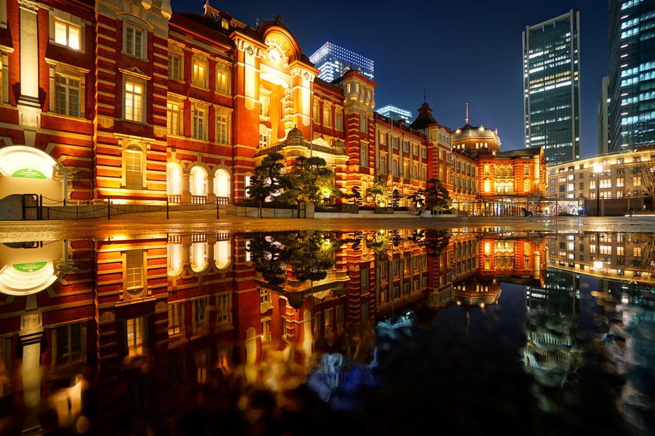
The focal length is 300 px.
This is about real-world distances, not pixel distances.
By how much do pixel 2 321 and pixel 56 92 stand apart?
66.9 feet

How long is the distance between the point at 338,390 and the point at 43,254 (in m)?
4.38

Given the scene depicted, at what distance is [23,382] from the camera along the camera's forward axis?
793 mm

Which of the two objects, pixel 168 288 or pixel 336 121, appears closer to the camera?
pixel 168 288

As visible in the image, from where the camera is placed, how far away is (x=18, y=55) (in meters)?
14.7

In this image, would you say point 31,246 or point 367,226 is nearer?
point 31,246

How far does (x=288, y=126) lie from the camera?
82.5 ft

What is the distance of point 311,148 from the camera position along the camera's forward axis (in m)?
22.4

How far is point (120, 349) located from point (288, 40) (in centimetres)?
2862

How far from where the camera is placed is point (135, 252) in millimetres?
3721

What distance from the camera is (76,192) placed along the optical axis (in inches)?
627

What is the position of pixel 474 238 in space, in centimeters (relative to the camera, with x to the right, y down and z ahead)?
(279, 39, 571)

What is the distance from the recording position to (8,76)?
14.5 meters

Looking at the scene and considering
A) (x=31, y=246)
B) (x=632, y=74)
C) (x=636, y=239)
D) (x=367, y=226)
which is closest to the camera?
(x=31, y=246)

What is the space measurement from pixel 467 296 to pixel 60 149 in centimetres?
2051

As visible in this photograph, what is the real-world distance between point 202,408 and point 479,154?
221 feet

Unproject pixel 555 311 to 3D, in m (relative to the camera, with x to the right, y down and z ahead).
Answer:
(1.05, 0.43, 1.39)

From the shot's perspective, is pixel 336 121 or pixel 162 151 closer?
pixel 162 151

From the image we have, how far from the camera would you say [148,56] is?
17.8 metres

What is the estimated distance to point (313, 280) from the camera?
219cm

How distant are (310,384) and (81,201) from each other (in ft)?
65.5

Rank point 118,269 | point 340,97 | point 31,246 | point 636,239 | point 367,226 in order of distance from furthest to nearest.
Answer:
1. point 340,97
2. point 367,226
3. point 636,239
4. point 31,246
5. point 118,269

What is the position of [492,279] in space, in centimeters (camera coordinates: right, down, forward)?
(122, 45, 222)
